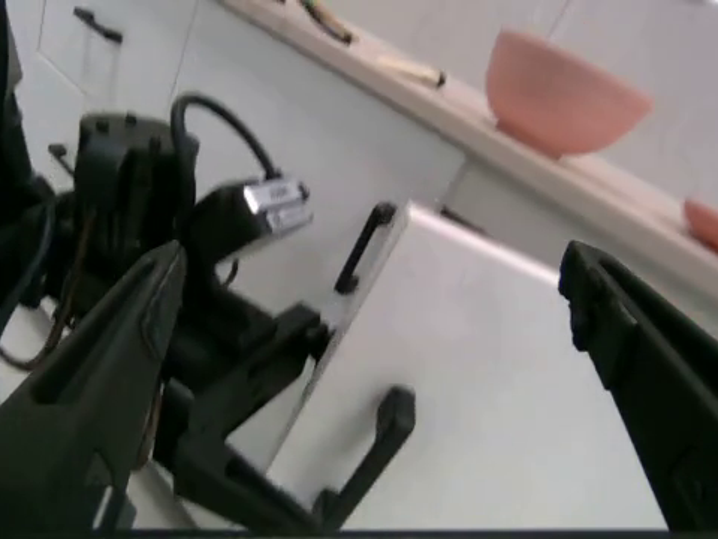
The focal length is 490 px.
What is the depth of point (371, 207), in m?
0.47
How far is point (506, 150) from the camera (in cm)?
37.2
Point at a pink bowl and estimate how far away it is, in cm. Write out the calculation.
Position in the image: (564, 107)
Opposite edges: (488, 68), (620, 135)
Size in pixels = √((620 − 488)² + (135 − 68)²) = 148 px
Real size ≈ 12.5 cm
Depth = focal length × real size ÷ size in pixels = 490 × 12.5 ÷ 148 = 41.4 cm
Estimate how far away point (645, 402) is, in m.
0.09
